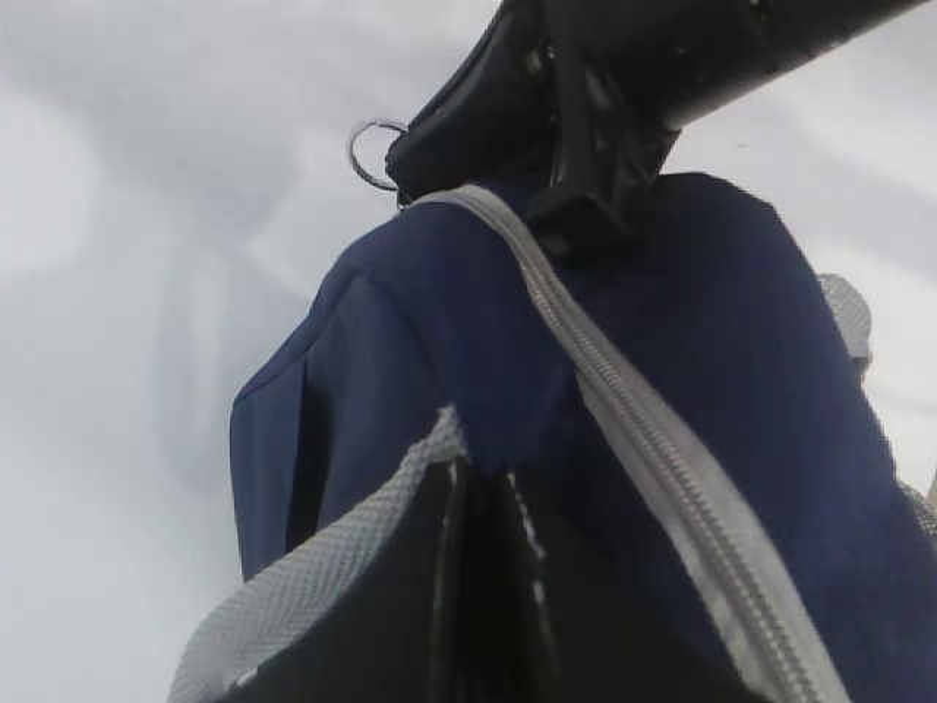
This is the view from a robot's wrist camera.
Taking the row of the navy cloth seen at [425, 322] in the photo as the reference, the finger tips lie below it.
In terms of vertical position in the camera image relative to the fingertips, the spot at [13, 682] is further down.
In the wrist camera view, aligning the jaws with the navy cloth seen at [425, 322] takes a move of 1.1 centimeters to the left and 2.9 centimeters up.
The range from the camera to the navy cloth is 13.3 centimeters.
